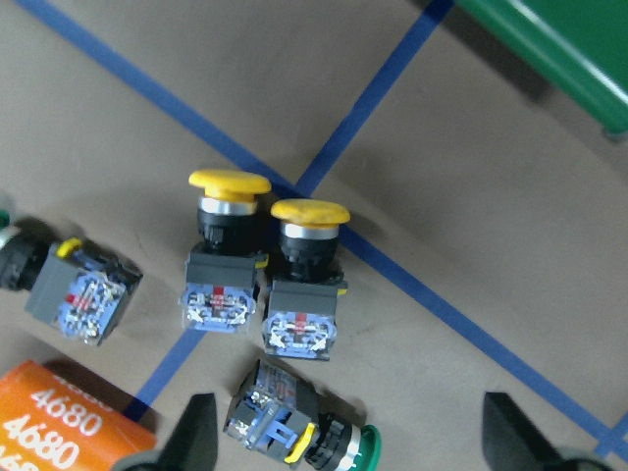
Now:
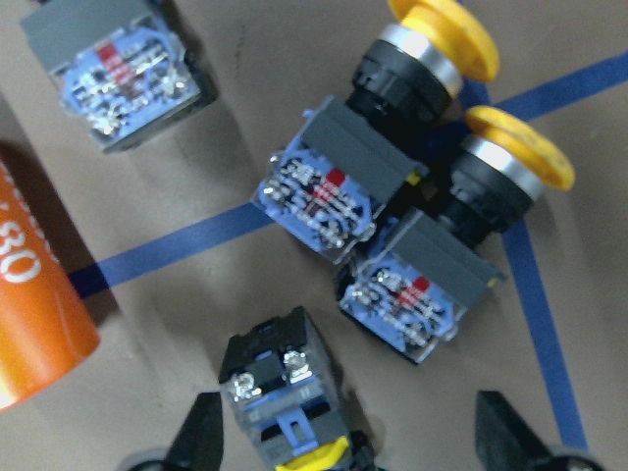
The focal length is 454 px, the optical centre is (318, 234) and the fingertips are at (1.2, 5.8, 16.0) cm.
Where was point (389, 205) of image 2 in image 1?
[256, 286]
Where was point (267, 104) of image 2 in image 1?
[171, 261]
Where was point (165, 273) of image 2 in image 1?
[174, 381]
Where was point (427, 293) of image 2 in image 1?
[307, 320]
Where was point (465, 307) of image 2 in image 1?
[332, 315]
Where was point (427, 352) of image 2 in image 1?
[329, 350]
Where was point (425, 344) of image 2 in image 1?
[325, 347]
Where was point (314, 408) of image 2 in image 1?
[283, 416]
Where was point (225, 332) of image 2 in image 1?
[225, 398]
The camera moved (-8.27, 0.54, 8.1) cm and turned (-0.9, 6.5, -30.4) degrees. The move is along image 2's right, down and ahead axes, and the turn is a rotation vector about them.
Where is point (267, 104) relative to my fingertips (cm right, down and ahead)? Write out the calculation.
Match in image 1: (171, 261)
Lens distortion: small
Corrected for the turn = (171, 261) rotated by (0.9, -6.5, 30.4) degrees = (123, 160)
Disparity in x = 123 − 267 = -144 px
Pixels from centre = 123 − 318 = -195 px
Depth = (focal length × move right − pixels from centre × move ahead) ÷ disparity = (454 × (-8.27) − (-195) × 8.1) ÷ (-144) = (-3754.58 − (-1579.5)) ÷ (-144) = -2175.08 ÷ (-144) = 15.1 cm
Right of the camera = (x − centre x) × depth ÷ focal length = (267 − 318) × 15.1 ÷ 454 = -1.7 cm
Down from the camera = (y − centre y) × depth ÷ focal length = (104 − 234) × 15.1 ÷ 454 = -4.3 cm
Offset = (right, down, depth) − fingertips = (-1.7, -4.3, 15.1) − (1.2, 5.8, 16.0) = (-2.9, -10.1, -0.9) cm
Between the fingers? no
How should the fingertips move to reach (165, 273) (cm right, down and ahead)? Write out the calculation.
Match in image 1: (174, 381)
Lens distortion: small
Corrected for the turn = (174, 381) rotated by (0.9, -6.5, 30.4) degrees = (61, 270)
Disparity in x = 61 − 165 = -104 px
Pixels from centre = 61 − 318 = -257 px
Depth = (focal length × move right − pixels from centre × move ahead) ÷ disparity = (454 × (-8.27) − (-257) × 8.1) ÷ (-104) = (-3754.58 − (-2081.7)) ÷ (-104) = -1672.88 ÷ (-104) = 16.1 cm
Right of the camera = (x − centre x) × depth ÷ focal length = (165 − 318) × 16.1 ÷ 454 = -5.4 cm
Down from the camera = (y − centre y) × depth ÷ focal length = (273 − 234) × 16.1 ÷ 454 = 1.4 cm
Offset = (right, down, depth) − fingertips = (-5.4, 1.4, 16.1) − (1.2, 5.8, 16.0) = (-6.6, -4.4, 0.1) cm
Between the fingers? no
